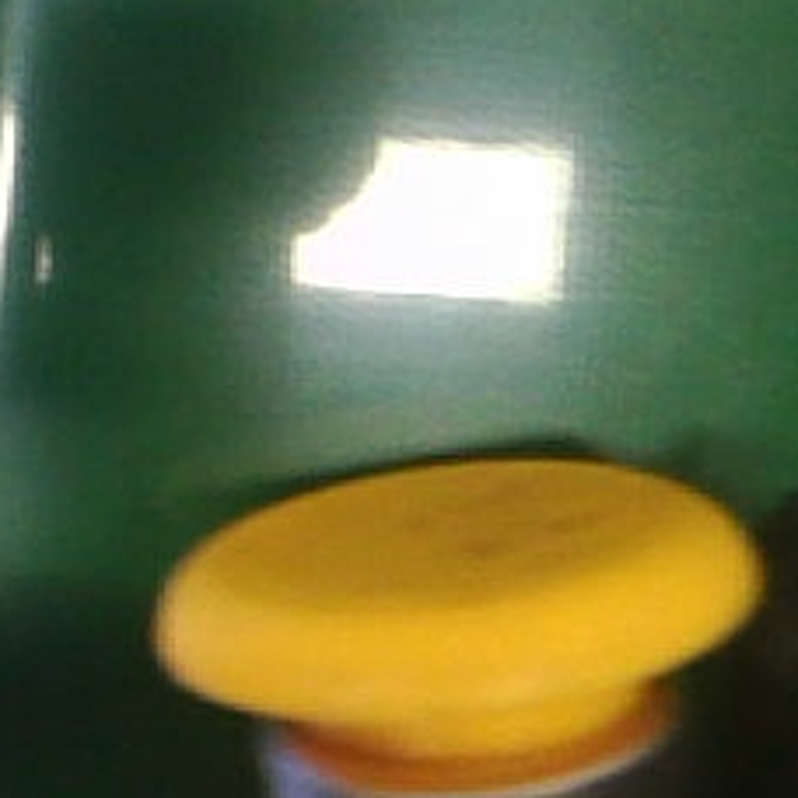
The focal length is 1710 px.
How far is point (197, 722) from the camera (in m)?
0.13
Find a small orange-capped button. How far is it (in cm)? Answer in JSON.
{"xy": [460, 621], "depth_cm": 10.7}
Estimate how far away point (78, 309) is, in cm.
13.2
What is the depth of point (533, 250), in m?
0.13
